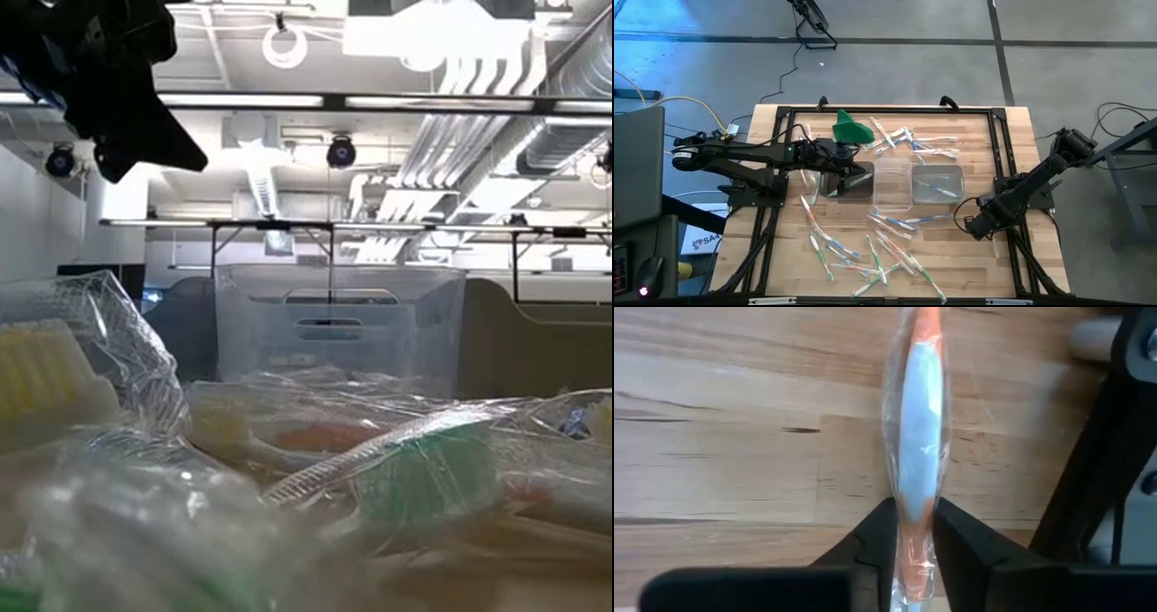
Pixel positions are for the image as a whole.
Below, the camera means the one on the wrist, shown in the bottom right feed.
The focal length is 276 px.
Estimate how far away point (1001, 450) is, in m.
0.10
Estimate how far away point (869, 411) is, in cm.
9.1
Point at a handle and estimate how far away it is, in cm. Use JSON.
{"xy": [913, 518], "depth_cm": 9.4}
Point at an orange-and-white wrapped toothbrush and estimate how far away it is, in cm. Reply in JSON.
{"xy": [917, 417], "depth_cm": 8.5}
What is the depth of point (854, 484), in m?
0.10
